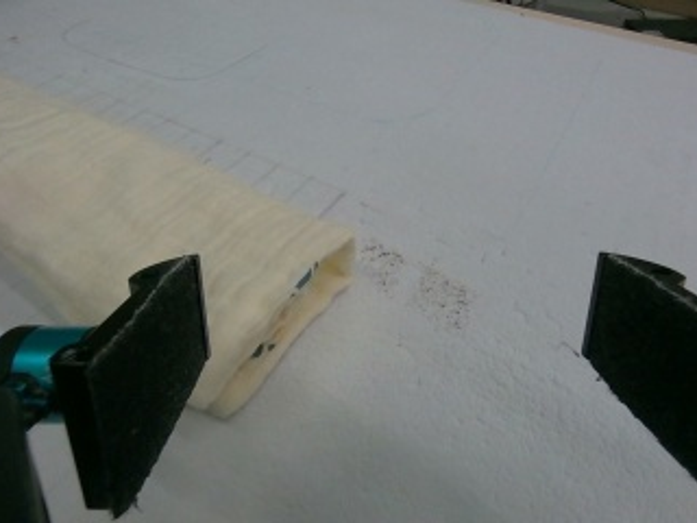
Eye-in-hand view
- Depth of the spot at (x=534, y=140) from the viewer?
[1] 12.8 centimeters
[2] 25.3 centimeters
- [2]
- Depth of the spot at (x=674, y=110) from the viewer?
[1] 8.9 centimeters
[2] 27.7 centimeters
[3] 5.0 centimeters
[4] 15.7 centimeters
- [2]
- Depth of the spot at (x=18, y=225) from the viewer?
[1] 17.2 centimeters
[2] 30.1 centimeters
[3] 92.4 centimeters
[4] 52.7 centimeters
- [1]
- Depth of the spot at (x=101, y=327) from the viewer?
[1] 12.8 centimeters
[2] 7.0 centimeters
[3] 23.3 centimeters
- [2]
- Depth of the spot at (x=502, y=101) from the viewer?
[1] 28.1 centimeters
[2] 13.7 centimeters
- [1]
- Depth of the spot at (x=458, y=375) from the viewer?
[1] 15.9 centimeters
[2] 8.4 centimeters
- [1]
